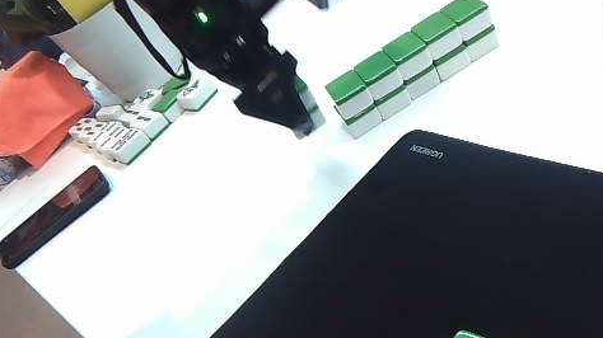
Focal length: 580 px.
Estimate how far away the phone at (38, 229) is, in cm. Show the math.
Physical span ≈ 15.5 cm
Opposite edges: (1, 260), (103, 176)
Apparent span = sqrt((103 - 1)^2 + (260 - 176)^2) = 132 px
Depth = focal length * physical span / apparent span = 580 * 15.5 / 132 = 68.1 cm
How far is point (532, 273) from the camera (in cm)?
36.3
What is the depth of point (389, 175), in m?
0.491
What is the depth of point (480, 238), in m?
0.401
